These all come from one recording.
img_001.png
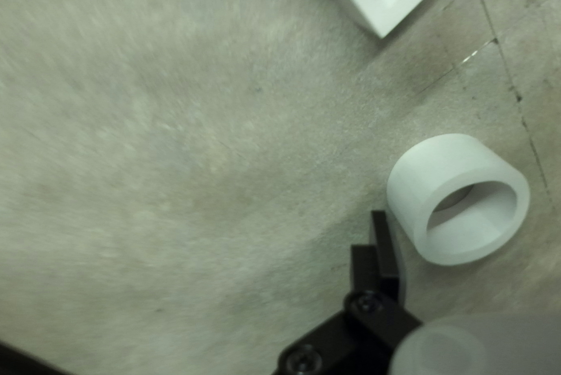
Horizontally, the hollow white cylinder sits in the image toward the right.
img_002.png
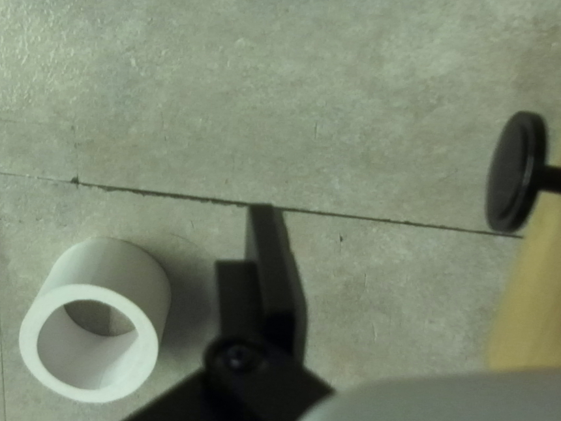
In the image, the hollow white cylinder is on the left.
